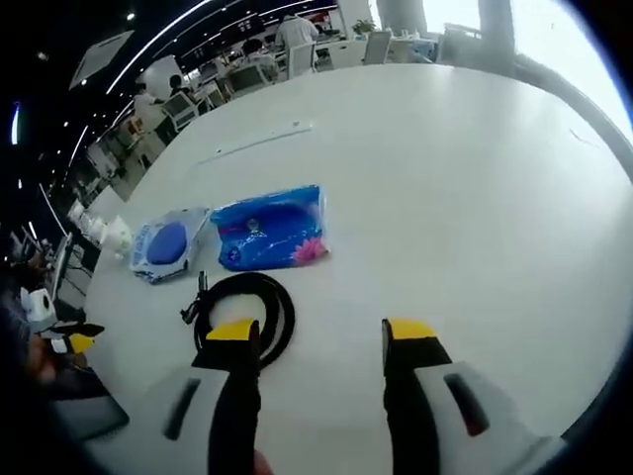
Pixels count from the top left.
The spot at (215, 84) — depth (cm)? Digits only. 248
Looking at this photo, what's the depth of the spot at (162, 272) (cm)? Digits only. 24
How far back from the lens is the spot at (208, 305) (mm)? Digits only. 194
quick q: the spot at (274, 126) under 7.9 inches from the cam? no
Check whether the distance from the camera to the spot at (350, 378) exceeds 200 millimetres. no
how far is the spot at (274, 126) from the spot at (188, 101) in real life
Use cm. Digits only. 267
